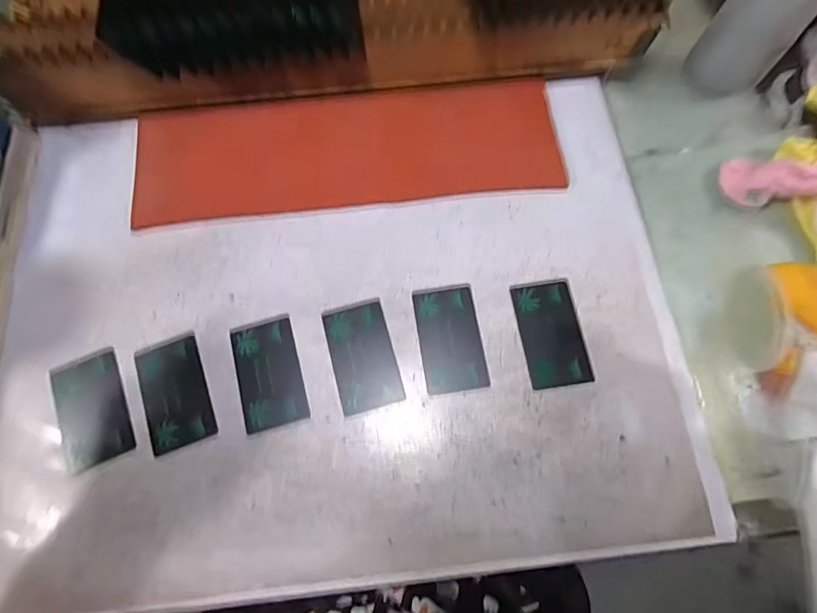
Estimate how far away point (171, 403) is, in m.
0.339
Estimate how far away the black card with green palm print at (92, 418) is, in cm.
33.6
